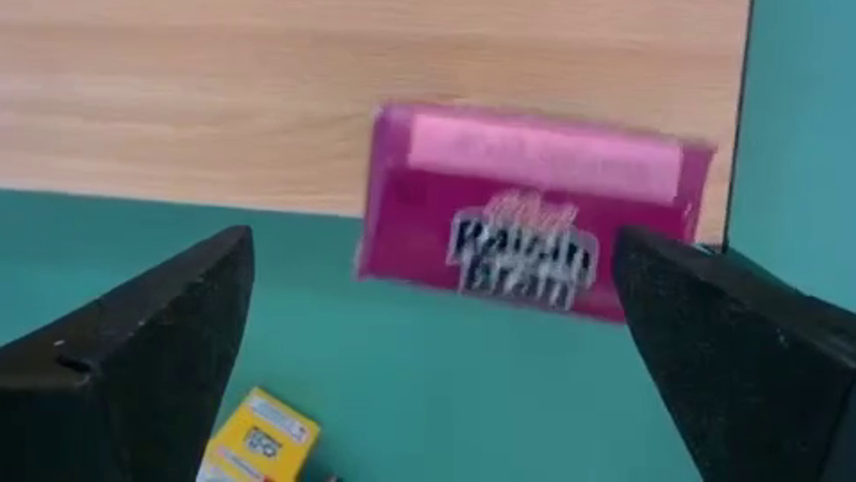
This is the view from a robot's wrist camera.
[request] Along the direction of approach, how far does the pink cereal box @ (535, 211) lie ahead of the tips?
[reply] About 1.8cm.
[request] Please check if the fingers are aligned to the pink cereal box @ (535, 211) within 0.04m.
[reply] Yes.
